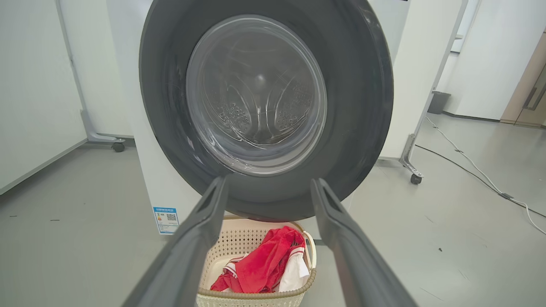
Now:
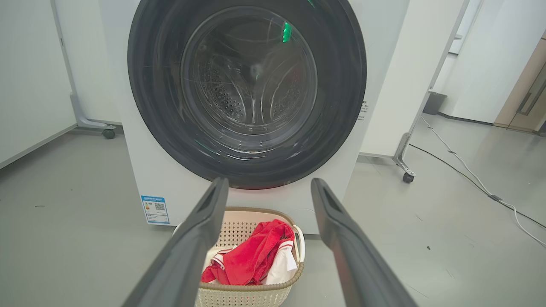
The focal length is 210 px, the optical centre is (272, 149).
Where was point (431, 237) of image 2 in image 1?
[443, 239]
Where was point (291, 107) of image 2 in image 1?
[296, 115]
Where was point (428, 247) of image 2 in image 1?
[439, 249]
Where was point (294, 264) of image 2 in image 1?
[306, 270]
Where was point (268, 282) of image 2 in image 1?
[281, 289]
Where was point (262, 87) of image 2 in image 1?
[267, 96]
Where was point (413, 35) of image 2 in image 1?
[413, 37]
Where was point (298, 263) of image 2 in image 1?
[310, 270]
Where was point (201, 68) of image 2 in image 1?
[208, 80]
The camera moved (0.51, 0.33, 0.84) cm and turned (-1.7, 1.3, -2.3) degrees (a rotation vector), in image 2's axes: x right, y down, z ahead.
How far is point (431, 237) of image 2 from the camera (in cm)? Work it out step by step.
In image 1: (443, 239)
Lens distortion: small
With the camera's turn undone = (443, 239) rotated by (1.7, -1.3, 2.3) degrees = (430, 237)
Shift in x = 430 − 431 = -1 px, too small to triangulate
Depth ≈ 73.6 cm
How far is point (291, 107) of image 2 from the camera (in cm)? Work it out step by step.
In image 1: (296, 115)
Lens distortion: small
With the camera's turn undone = (296, 115) rotated by (1.7, -1.3, 2.3) degrees = (293, 110)
Shift in y = 110 − 107 = 3 px, too small to triangulate
Depth ≈ 48.2 cm
